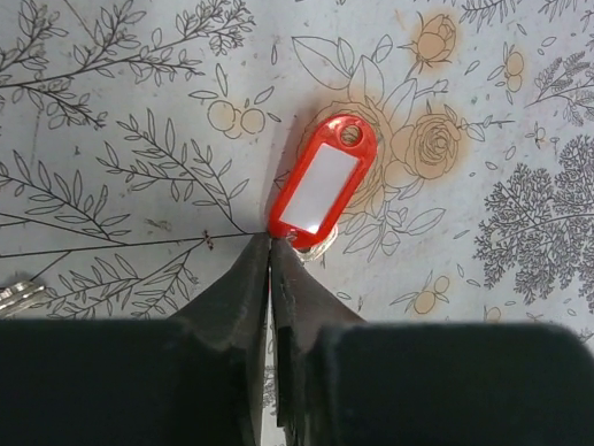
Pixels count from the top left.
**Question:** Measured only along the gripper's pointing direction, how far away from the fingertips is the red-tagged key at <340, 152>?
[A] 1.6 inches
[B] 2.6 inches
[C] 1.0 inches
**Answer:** C

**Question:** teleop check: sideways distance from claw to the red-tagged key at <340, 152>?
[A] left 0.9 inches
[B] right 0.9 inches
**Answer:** B

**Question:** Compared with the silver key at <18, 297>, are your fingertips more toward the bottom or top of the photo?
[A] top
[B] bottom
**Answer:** A

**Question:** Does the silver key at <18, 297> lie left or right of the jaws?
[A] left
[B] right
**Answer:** A

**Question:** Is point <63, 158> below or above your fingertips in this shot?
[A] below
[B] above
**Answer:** B

